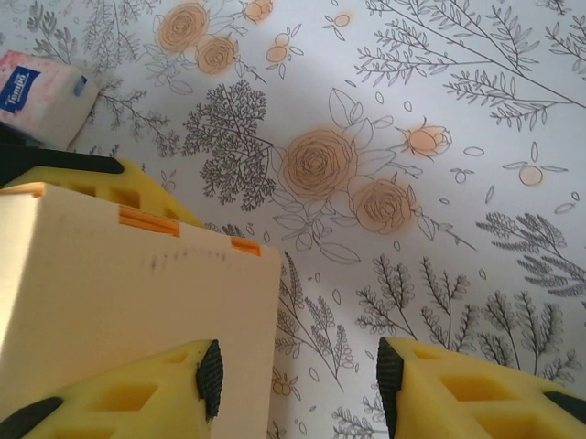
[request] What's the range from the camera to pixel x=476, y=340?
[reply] 14.8 centimeters
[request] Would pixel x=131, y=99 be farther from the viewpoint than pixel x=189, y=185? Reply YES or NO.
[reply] YES
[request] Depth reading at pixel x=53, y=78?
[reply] 23.0 centimeters
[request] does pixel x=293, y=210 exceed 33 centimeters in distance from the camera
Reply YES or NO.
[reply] NO
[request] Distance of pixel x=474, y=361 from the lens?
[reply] 7.5 centimeters
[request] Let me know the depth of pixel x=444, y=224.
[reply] 16.3 centimeters
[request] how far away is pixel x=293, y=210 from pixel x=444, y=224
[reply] 7.3 centimeters
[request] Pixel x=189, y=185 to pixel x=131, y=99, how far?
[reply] 8.6 centimeters
